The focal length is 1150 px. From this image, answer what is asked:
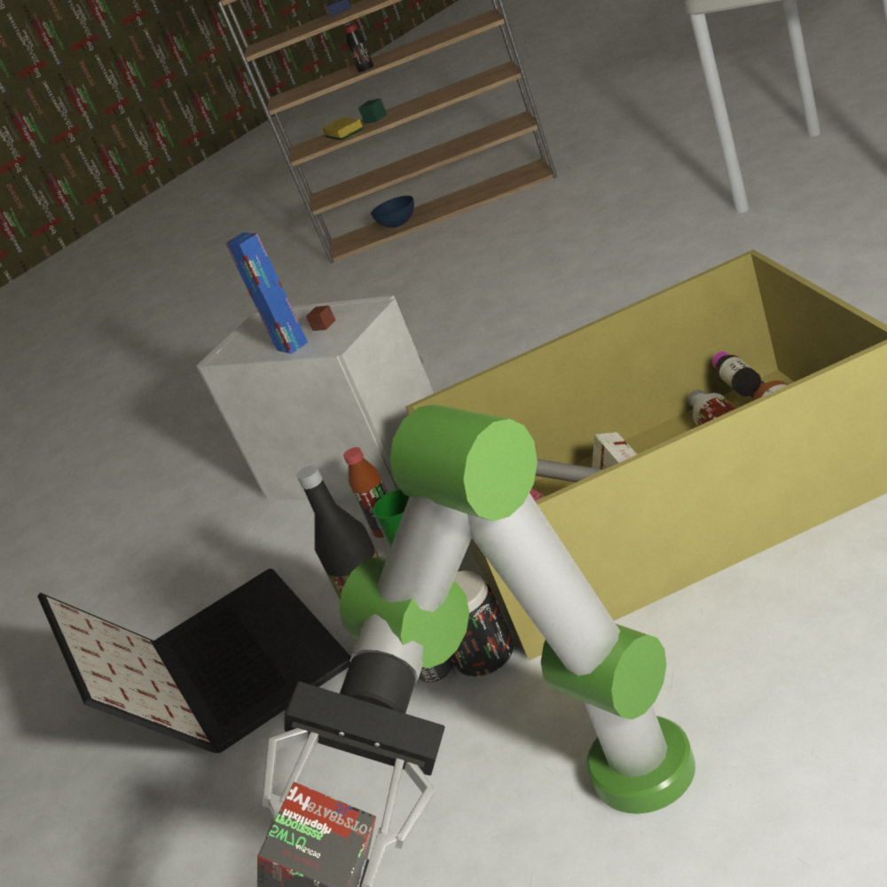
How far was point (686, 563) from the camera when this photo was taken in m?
1.526

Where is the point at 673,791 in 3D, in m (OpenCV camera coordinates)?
(0.250, 0.378, 1.250)

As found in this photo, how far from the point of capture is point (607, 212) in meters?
2.736

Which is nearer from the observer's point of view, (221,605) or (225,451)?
(221,605)

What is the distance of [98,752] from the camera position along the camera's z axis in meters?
1.686

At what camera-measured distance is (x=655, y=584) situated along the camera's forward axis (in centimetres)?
152.9

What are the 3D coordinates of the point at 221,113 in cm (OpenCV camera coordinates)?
(-91.4, -135.6, 473.5)

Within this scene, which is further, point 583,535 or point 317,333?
point 317,333

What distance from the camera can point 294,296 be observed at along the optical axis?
299.8 cm

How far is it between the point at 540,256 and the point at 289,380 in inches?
36.91

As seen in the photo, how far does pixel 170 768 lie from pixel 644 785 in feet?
2.289

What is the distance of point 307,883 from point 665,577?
2.513 ft

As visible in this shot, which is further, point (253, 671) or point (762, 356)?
point (762, 356)

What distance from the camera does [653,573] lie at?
1519mm

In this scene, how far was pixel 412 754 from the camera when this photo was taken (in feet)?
3.455

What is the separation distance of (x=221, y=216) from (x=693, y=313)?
7.972 ft

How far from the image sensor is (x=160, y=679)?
1.702 metres

